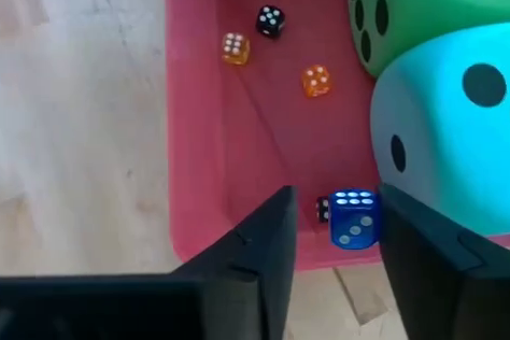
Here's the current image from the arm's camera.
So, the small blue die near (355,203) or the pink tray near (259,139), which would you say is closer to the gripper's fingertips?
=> small blue die
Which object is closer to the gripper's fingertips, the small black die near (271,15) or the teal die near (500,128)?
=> teal die
